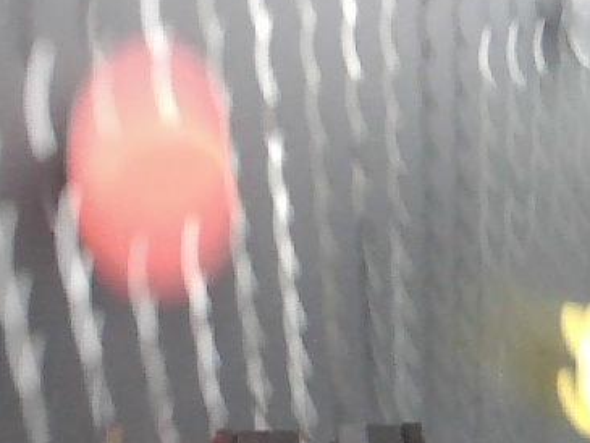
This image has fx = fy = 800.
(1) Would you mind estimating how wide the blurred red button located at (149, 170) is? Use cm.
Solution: around 3.7 centimeters
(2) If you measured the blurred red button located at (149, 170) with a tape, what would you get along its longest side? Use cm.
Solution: around 6.4 centimeters
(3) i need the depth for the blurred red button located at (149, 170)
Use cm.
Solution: around 17.7 centimeters
